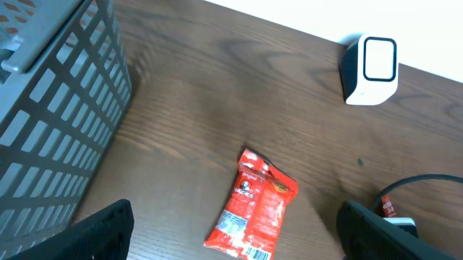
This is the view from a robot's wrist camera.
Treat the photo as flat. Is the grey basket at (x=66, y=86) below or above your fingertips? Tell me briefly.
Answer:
In the photo, the grey basket at (x=66, y=86) is above the fingertips.
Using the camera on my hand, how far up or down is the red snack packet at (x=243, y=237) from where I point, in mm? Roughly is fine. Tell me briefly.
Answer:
That's 234 millimeters down, gripper frame.
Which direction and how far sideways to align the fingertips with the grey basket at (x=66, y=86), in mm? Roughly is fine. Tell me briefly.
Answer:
Close to 144 millimeters left.
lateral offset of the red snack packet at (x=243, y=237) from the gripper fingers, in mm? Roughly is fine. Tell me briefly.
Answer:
My estimate is 16 millimeters right.
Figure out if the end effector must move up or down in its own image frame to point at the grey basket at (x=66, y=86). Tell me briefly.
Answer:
The answer is up.
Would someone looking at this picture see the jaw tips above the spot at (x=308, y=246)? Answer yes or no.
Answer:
Yes.
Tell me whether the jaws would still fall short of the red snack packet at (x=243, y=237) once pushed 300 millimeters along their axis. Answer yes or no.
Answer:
No
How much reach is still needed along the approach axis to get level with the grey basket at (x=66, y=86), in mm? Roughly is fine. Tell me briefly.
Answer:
About 127 millimeters, forward only.
